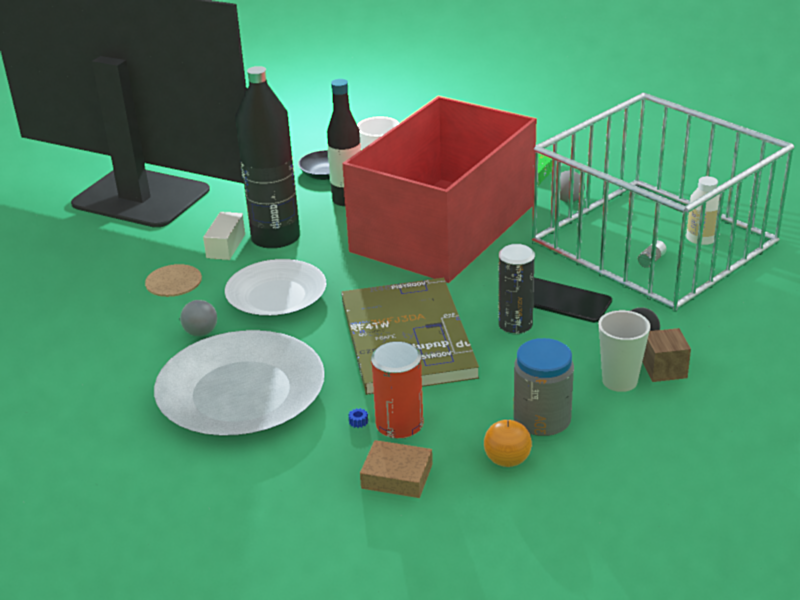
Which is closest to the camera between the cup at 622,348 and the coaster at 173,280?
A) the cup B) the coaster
A
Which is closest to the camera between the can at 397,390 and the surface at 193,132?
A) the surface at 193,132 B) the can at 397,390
B
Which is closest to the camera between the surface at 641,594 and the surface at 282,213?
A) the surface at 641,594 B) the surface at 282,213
A
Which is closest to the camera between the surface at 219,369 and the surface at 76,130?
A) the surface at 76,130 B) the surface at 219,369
B
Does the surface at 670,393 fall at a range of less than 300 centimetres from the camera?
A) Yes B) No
A
